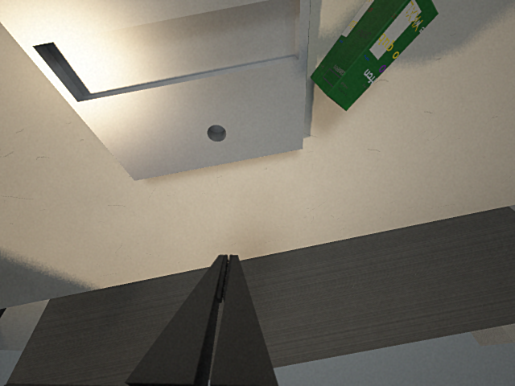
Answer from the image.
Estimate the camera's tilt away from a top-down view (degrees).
48
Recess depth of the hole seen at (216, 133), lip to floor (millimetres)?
17
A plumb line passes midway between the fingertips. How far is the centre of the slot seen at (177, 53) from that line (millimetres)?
66
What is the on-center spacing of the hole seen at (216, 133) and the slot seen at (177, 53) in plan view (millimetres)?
69
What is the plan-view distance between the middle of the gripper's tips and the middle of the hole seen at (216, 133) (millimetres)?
9
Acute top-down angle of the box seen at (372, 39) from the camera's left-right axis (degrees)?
56
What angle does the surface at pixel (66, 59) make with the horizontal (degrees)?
0
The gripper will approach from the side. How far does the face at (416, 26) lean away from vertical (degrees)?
90
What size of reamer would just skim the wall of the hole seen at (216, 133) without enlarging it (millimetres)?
19
